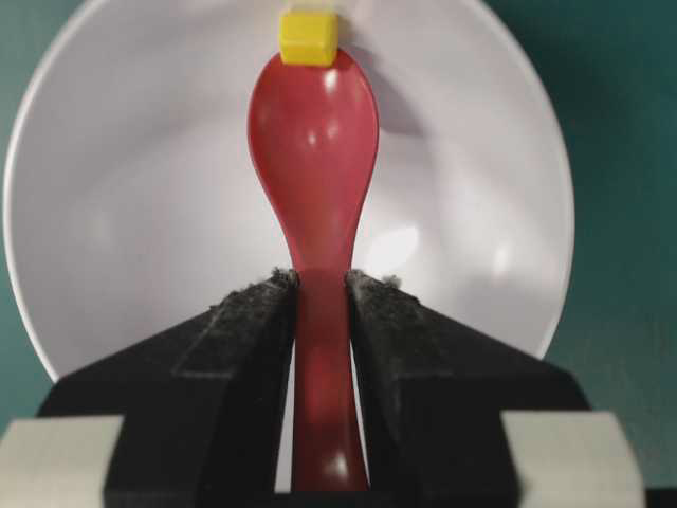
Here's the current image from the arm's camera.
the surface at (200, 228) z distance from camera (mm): 229
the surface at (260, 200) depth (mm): 228
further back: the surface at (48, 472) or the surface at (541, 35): surface at (541, 35)
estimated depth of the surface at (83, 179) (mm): 203
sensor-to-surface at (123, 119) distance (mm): 206
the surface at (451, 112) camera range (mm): 205
